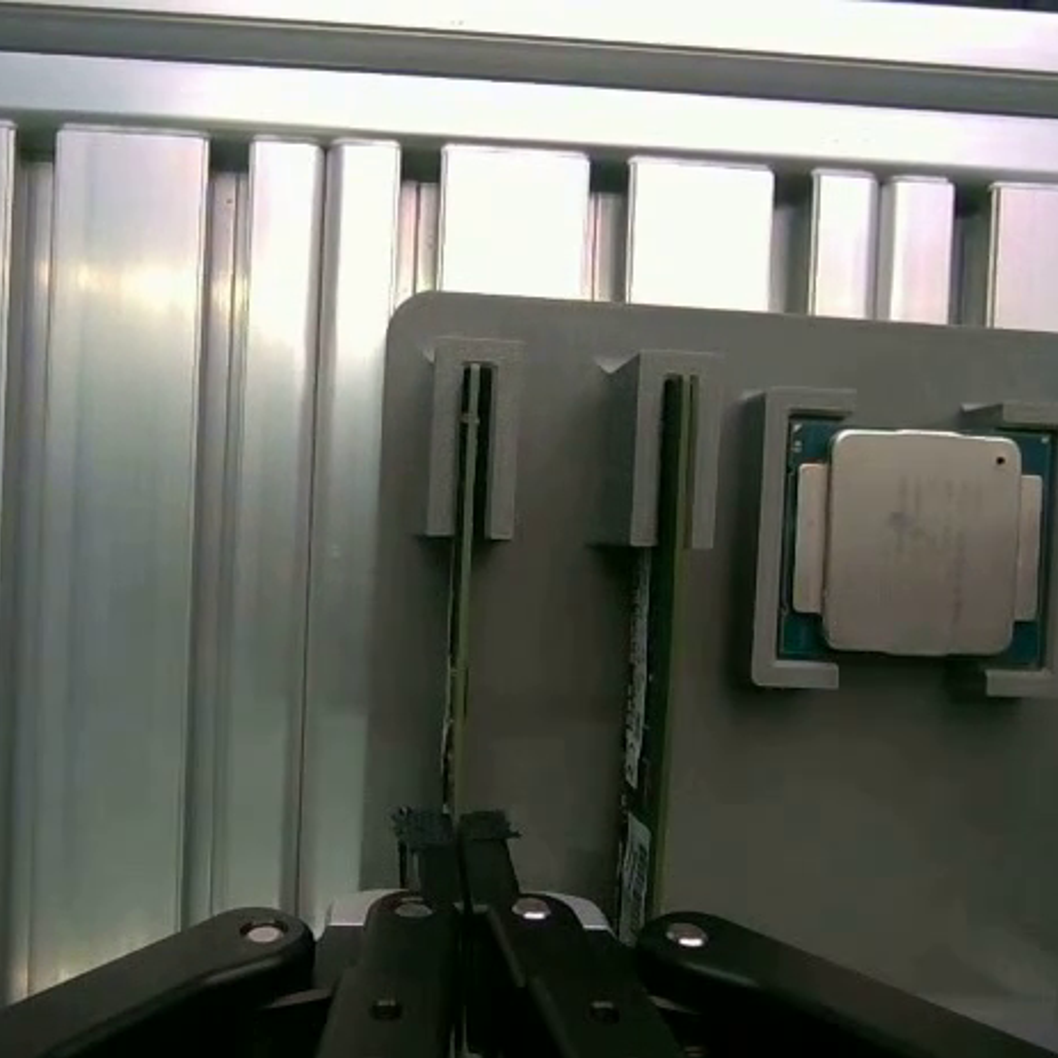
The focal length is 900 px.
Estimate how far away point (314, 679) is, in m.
0.188
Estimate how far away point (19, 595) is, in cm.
18.6
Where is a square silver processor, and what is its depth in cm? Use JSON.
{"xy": [924, 501], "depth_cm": 17.1}
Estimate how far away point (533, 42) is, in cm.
18.9
